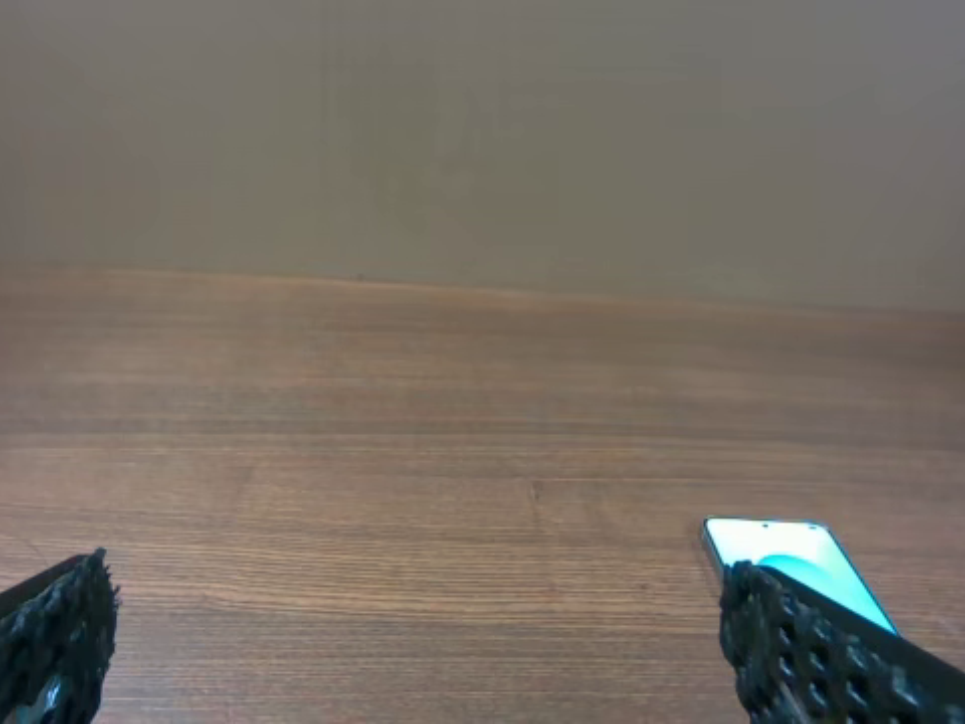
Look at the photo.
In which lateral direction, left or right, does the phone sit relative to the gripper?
right
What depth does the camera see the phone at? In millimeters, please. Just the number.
344
